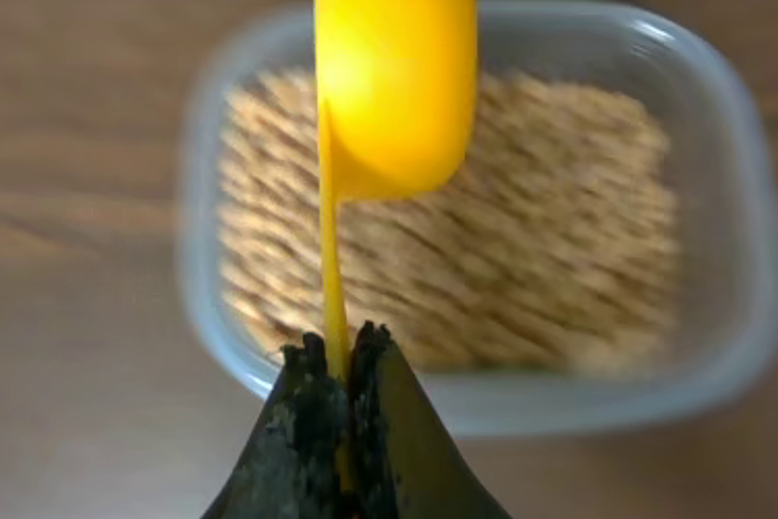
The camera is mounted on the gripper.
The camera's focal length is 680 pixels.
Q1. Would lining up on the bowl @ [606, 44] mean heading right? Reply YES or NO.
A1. YES

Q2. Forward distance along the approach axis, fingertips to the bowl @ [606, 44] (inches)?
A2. About 5.2 inches, forward only.

